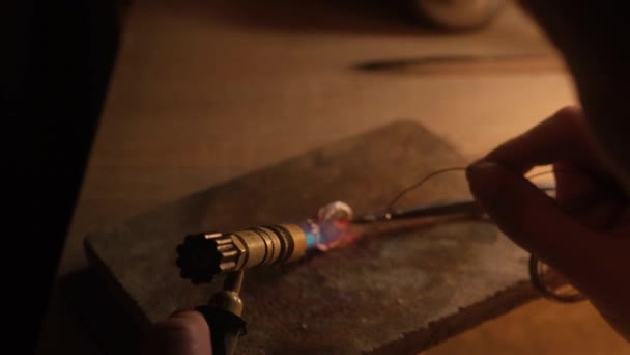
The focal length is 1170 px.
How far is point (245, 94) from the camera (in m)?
0.800
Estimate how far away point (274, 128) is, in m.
0.770
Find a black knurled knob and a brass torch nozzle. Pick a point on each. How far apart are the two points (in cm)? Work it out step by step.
Black knurled knob: at (205, 256), depth ≈ 57.2 cm
Brass torch nozzle: at (238, 250), depth ≈ 57.9 cm
Difference in the image plane ≈ 1.6 cm
Depth difference = 57.9 − 57.2 = 0.7 cm
Straight-line distance = √(difference in the image plane² + depth difference²) = √(1.6² + 0.7²) = 1.7 cm
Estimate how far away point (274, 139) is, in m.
0.760
